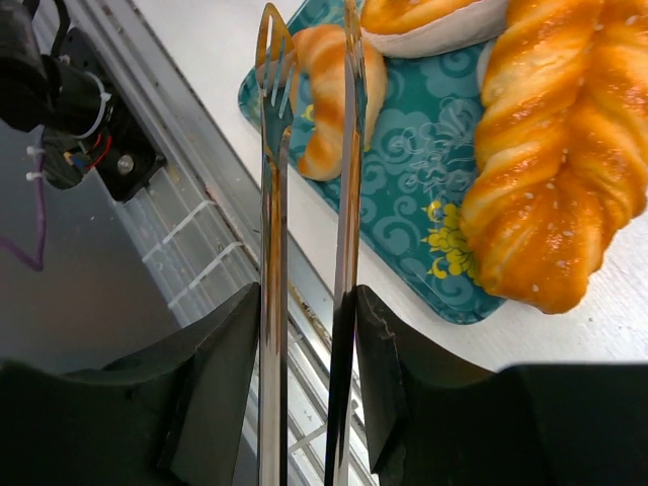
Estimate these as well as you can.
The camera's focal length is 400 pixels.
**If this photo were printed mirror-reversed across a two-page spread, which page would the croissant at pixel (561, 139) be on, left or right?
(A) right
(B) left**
(B)

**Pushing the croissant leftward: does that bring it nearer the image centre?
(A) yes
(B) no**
(A)

